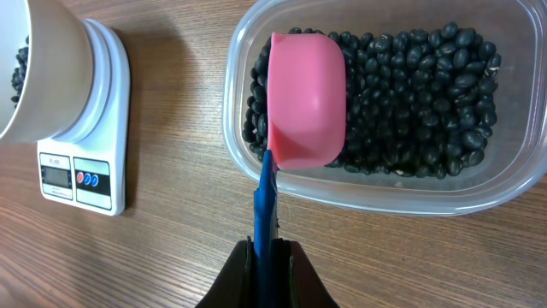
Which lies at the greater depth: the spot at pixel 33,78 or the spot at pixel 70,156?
The spot at pixel 70,156
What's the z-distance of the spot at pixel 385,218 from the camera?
About 20 cm
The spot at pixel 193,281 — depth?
About 27 cm
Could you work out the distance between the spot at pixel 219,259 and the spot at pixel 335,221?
About 12 cm
